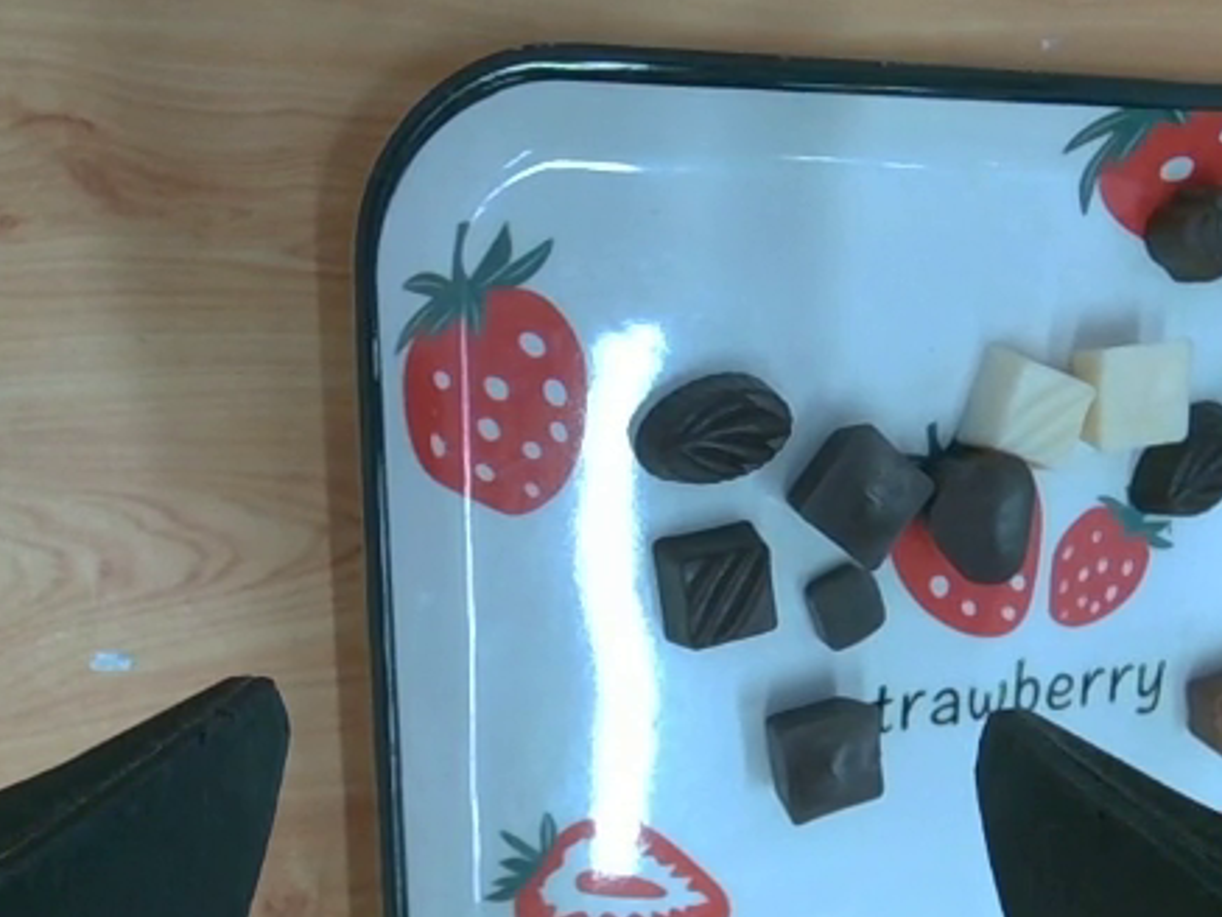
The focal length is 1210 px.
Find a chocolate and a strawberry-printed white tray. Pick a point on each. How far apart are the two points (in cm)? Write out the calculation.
Chocolate: pixel (711, 429), depth ≈ 27.9 cm
Strawberry-printed white tray: pixel (680, 216), depth ≈ 27.3 cm
Difference in the image plane ≈ 4.8 cm
Depth difference = 27.9 - 27.3 = 0.6 cm
Distance = √(difference in the image plane² + depth difference²) = √(4.8² + 0.6²) = 4.8 cm
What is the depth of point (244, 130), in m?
0.25
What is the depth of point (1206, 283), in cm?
32.0
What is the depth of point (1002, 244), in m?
0.30
